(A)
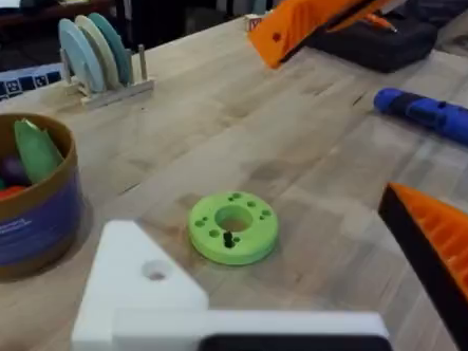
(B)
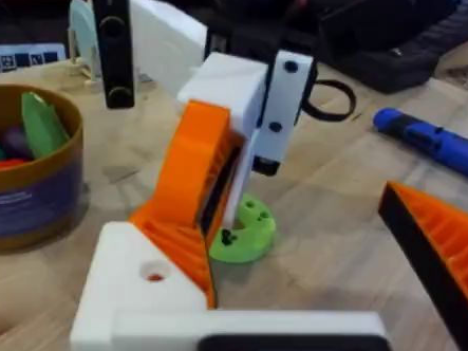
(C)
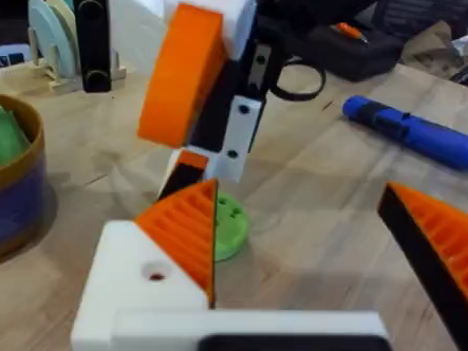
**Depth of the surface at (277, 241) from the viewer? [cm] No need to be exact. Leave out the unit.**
39

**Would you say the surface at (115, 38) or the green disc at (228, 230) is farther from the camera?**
green disc at (228, 230)

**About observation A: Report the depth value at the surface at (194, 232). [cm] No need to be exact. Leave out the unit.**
37

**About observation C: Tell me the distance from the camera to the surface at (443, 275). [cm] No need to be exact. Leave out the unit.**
13

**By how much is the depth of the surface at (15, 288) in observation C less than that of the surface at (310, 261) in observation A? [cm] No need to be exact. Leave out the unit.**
7

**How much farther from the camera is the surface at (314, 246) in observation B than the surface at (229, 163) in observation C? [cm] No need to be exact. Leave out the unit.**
11

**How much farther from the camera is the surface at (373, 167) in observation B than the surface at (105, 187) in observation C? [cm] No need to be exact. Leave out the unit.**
13

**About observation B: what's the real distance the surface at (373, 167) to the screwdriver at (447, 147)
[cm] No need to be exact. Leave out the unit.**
11

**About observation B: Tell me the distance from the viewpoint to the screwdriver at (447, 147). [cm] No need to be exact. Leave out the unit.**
56

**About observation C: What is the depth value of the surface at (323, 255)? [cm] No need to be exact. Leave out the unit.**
39

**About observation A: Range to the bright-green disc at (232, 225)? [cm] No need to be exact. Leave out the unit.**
40

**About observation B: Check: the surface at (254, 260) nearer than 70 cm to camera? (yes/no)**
Yes.

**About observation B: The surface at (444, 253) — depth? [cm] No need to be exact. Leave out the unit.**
13

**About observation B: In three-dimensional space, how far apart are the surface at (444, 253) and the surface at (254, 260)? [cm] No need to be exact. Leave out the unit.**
25

